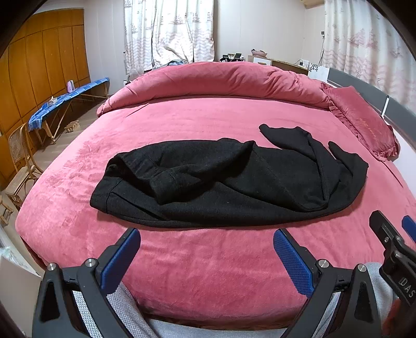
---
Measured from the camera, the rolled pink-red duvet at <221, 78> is 74.5 cm away.
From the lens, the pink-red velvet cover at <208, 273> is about 23.6 cm away.
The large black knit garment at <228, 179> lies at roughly 34.2 cm from the camera.
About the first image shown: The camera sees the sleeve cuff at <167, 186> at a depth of 29.0 cm.
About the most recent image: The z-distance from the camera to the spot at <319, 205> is 30.0 cm.
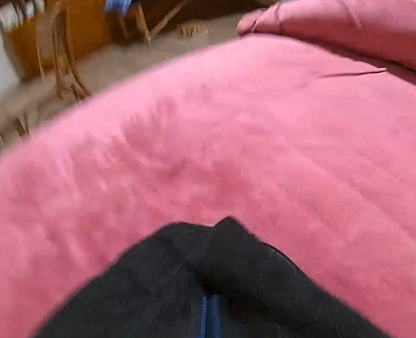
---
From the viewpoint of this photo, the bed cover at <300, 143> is 28.0 cm away.
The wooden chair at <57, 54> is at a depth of 102.7 cm.
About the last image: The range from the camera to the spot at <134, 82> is 48.4 cm.
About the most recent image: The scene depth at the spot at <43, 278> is 20.1 cm.
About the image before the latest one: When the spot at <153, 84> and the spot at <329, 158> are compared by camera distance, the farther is the spot at <153, 84>.
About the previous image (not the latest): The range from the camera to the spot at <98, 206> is 27.8 cm.
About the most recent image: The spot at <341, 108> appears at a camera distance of 32.8 cm.
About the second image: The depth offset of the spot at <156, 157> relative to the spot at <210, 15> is -247.6 cm.
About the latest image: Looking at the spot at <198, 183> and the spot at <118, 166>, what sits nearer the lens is the spot at <198, 183>.
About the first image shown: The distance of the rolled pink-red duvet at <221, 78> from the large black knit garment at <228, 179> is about 68.9 cm.
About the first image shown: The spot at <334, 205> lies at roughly 30.3 cm from the camera.
